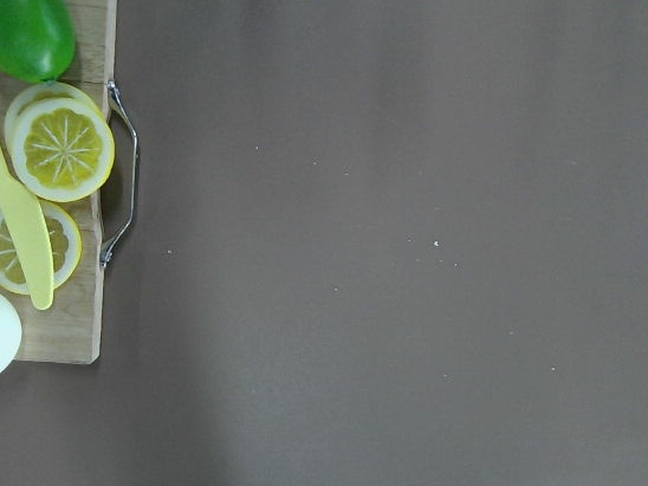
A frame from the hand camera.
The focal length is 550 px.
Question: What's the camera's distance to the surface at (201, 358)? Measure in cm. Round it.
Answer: It's about 36 centimeters away.

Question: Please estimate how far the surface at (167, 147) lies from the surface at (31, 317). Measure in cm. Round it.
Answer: Best guess: 14 centimeters.

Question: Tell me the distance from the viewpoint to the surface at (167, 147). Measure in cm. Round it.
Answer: It's 35 centimeters away.

